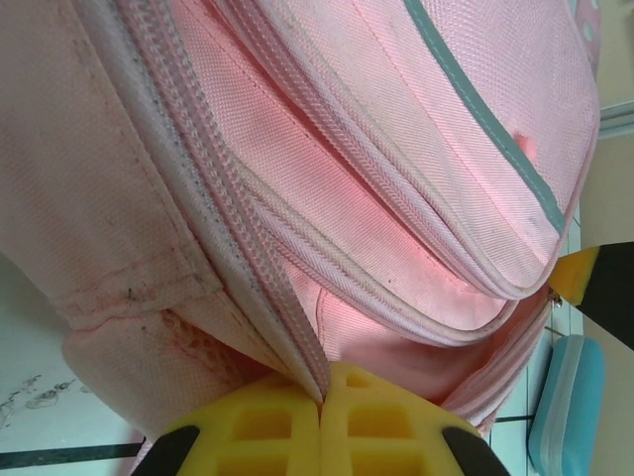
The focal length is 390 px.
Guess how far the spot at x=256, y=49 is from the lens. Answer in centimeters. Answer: 9.4 centimeters
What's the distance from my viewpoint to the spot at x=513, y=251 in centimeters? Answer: 17.1 centimeters
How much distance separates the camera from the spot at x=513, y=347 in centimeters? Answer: 18.8 centimeters
